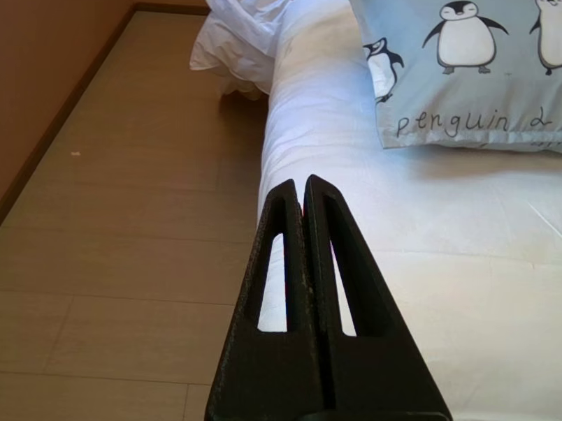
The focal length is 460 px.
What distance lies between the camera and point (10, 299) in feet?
3.386

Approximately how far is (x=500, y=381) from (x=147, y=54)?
76.60 inches

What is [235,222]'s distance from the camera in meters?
1.267

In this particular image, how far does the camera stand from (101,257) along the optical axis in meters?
1.142

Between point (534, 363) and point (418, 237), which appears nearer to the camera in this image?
point (534, 363)

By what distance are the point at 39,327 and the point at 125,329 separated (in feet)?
0.633

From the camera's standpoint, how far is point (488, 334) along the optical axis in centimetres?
40.0

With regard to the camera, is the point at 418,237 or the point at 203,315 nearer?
the point at 418,237

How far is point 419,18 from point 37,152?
1236 mm

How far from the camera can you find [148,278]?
43.60 inches

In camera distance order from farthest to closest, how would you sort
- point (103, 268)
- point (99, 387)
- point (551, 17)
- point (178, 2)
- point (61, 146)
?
point (178, 2)
point (61, 146)
point (103, 268)
point (99, 387)
point (551, 17)

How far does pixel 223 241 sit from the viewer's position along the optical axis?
1.212m

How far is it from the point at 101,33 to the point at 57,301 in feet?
4.276

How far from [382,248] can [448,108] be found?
173 millimetres

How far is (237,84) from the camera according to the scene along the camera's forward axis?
5.061 ft

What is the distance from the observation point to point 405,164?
1.821 ft

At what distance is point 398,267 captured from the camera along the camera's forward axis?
0.441 metres

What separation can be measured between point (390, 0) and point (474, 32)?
14.8 cm

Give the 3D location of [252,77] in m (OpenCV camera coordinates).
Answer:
(-0.078, -0.357, 1.214)

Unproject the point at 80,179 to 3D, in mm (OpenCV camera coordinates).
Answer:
(-611, -94, 1349)

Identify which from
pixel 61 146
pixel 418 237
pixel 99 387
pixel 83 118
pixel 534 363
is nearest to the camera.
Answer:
pixel 534 363

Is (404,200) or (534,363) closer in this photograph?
(534,363)

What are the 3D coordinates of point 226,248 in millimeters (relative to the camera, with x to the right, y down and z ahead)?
(-147, 100, 1197)
